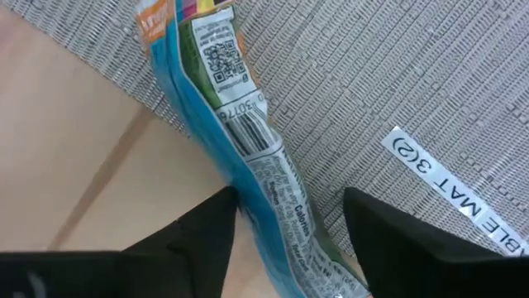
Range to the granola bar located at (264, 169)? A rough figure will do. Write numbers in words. Three inches.
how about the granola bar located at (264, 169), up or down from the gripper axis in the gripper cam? Up.
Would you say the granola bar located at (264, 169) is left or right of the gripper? Left.
